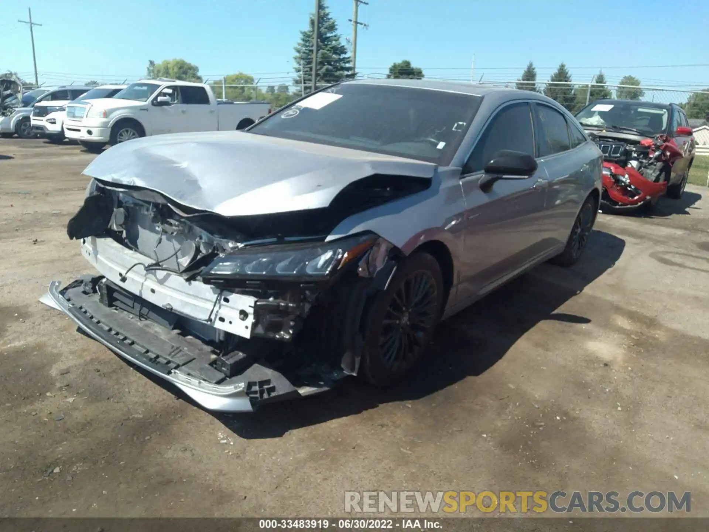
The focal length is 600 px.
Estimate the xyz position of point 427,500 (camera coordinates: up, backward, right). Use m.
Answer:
(-1.07, -2.72, 0.34)

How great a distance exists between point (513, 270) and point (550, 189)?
79 cm

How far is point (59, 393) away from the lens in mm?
3361

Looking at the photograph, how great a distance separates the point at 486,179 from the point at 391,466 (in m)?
2.00

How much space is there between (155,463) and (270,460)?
0.54 meters

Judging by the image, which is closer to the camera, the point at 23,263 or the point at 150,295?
the point at 150,295

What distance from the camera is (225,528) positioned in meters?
2.47

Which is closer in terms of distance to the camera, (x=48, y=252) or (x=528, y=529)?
(x=528, y=529)

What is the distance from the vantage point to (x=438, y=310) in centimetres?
378

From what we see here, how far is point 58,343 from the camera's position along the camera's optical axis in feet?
12.9

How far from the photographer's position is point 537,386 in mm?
3836

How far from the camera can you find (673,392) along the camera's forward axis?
3936 millimetres

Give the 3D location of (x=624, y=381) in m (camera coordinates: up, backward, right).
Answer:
(-0.78, -4.02, 1.82)

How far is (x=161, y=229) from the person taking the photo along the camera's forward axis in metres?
3.32

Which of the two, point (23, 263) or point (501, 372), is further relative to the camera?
point (23, 263)

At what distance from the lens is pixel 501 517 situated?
2.67 m

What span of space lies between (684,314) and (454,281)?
278 centimetres

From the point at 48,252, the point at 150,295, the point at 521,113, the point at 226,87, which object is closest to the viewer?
the point at 150,295

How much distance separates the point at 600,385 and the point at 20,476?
11.1 feet

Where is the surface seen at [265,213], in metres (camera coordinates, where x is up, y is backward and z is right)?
(0.25, -2.85, -0.43)

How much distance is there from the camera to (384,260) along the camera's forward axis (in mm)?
3137

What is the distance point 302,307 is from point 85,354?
181 centimetres

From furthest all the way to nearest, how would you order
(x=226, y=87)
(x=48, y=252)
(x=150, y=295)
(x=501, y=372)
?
(x=226, y=87), (x=48, y=252), (x=501, y=372), (x=150, y=295)
